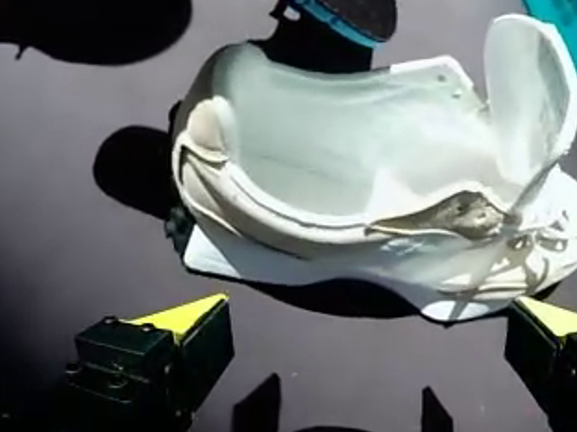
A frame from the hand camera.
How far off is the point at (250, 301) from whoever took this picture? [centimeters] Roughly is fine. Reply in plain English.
It's about 22 cm away.
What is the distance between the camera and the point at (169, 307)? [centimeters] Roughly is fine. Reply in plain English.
It's 21 cm away.
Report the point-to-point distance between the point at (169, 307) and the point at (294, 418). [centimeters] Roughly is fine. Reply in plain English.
That's roughly 9 cm.
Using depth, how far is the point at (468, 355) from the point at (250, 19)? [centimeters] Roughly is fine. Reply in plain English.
I'd say 32 cm.
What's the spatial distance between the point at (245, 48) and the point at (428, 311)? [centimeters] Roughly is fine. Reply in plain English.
They're about 18 cm apart.
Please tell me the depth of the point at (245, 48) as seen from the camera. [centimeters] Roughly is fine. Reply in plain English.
15 cm or so.
